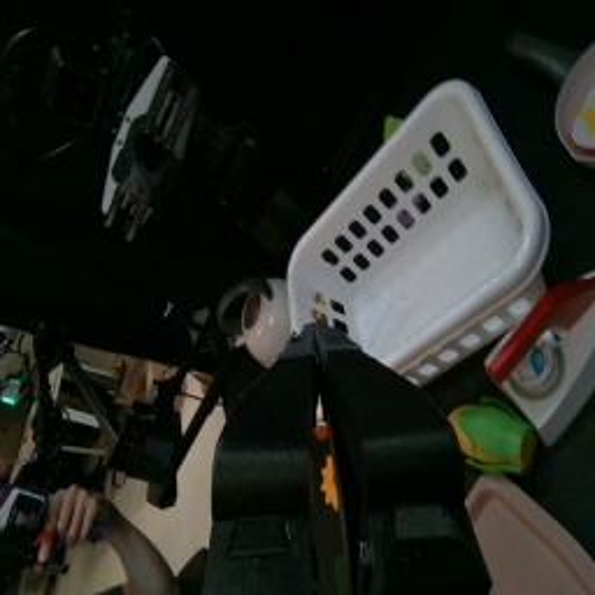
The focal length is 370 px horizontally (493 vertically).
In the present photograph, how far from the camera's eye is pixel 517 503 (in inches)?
12.34

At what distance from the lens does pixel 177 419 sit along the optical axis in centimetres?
95.2

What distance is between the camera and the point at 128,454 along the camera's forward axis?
878 mm

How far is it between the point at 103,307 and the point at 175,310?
18.5 cm

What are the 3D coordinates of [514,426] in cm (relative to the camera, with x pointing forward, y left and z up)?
(31.9, -19.0, -8.7)

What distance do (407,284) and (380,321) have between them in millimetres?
55

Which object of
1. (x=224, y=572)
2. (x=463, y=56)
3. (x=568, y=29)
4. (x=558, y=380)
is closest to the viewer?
(x=224, y=572)

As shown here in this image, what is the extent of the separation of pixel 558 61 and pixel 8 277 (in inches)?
43.13

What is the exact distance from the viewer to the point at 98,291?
0.939m

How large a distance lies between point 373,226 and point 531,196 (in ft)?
0.682

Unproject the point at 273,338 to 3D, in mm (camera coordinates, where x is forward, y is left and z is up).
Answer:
(628, 45, -55)

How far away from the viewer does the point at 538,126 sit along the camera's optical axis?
0.419 metres

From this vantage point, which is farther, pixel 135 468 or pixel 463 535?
pixel 135 468

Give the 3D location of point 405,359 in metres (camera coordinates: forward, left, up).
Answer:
(0.354, -0.103, -0.046)

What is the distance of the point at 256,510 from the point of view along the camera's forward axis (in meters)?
0.071

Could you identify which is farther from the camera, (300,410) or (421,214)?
(421,214)

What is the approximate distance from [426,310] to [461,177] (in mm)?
128

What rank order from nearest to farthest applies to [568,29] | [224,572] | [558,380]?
[224,572] → [558,380] → [568,29]

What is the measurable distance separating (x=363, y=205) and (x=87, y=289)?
2.576 ft

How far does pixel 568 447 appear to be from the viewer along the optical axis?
0.312 m

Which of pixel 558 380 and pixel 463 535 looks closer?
pixel 463 535

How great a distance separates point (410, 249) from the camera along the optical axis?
50.8 cm

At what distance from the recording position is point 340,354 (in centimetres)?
11.1
